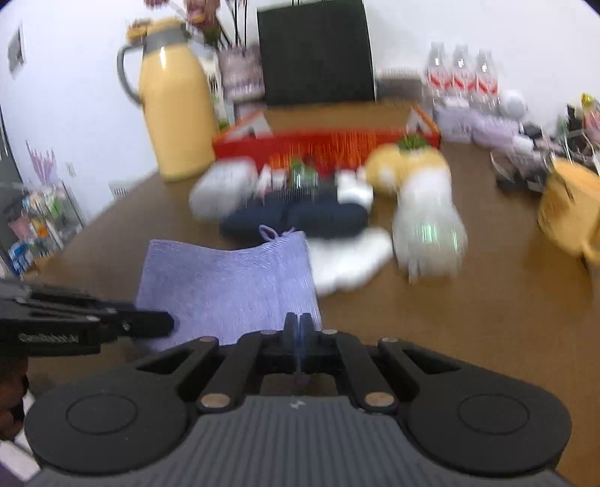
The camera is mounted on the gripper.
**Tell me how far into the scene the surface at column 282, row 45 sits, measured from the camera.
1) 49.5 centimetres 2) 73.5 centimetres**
1) 49.5 centimetres

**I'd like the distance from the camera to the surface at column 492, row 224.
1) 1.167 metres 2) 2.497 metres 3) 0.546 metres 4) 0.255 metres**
4) 0.255 metres

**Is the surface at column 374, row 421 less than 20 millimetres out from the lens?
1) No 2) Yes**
1) No

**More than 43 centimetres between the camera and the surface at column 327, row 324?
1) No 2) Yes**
1) No

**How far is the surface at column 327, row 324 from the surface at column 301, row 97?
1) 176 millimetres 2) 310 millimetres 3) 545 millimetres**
3) 545 millimetres

